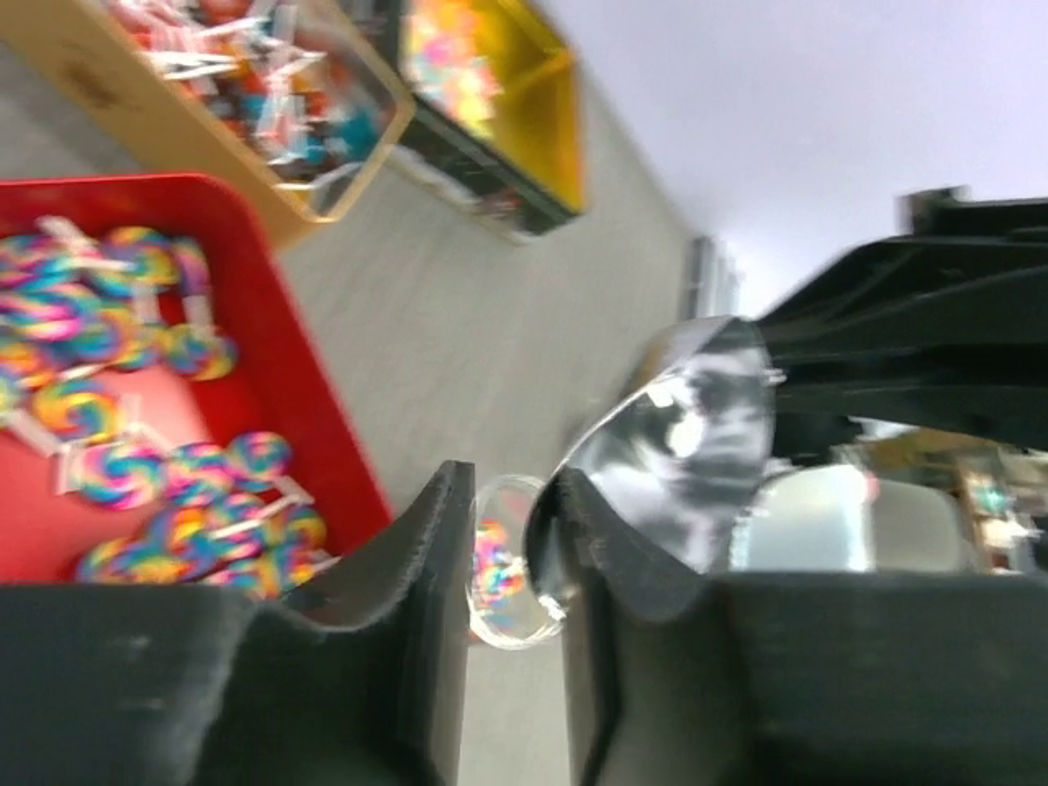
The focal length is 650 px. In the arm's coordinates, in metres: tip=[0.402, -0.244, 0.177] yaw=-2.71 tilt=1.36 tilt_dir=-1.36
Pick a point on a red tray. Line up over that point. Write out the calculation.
Red tray: at (279, 392)
Where the gripper would land: (220, 550)
Offset right in the image ≈ 0.008 m
Offset up in the image ≈ 0.067 m
Image right, in the arm's axes = (cos(yaw), sin(yaw)) = (cos(-2.71), sin(-2.71)) = (-0.908, -0.418)
Image up, in the arm's axes = (-sin(yaw), cos(yaw)) = (0.418, -0.908)
Move = offset right · image right + offset up · image up = 0.008 · (-0.908, -0.418) + 0.067 · (0.418, -0.908) = (0.021, -0.064) m
Target = tip + move = (0.402, -0.244) + (0.021, -0.064) = (0.423, -0.308) m
Length of the move = √(0.021² + (-0.064)²) = 0.067 m
Lined up before moving (within 0.02 m)? 0.067 ≥ 0.02, so no
